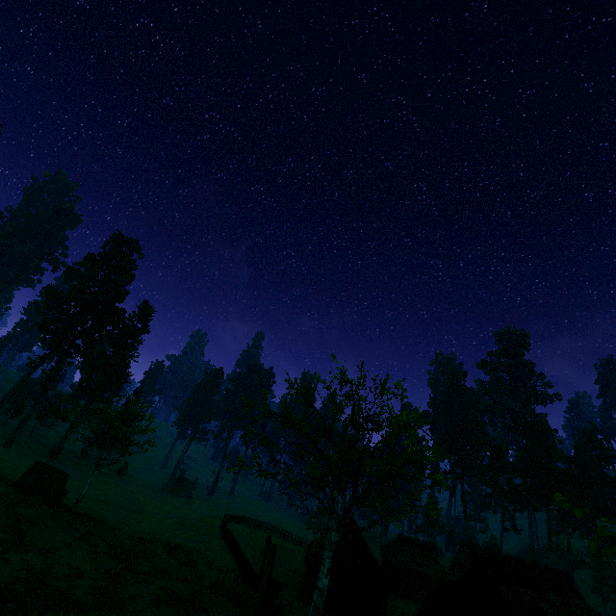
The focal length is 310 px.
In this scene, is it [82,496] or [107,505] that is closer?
[82,496]

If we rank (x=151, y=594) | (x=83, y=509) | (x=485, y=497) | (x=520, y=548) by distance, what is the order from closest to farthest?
(x=151, y=594), (x=83, y=509), (x=485, y=497), (x=520, y=548)

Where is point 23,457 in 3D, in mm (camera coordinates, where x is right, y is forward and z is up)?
(-40429, 43781, -21275)

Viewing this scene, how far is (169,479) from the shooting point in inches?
2852

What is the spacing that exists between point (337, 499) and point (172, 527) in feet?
99.5

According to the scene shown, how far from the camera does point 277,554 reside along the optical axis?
4559 centimetres

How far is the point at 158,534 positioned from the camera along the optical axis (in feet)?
106

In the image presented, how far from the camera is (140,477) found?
70.8 meters

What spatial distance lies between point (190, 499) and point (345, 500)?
59013mm

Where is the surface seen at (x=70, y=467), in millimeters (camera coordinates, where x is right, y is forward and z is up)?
(-41645, 54062, -27960)

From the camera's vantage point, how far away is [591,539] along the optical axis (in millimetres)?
3688

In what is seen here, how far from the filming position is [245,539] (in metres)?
42.5

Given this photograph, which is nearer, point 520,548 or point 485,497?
point 485,497

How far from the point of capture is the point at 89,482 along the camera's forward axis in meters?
27.0

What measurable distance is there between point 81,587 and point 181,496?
2077 inches

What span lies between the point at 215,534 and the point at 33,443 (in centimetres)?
4402

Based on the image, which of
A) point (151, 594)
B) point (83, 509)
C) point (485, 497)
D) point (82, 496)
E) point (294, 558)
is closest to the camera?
point (151, 594)

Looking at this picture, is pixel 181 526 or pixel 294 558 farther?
pixel 294 558

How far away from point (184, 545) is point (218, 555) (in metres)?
3.63

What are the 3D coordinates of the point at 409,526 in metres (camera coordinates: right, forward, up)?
(26.25, 79.62, -56.61)

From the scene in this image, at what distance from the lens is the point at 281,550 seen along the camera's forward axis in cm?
4700

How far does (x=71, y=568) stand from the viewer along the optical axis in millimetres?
18719

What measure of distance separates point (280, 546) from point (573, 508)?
53897 millimetres
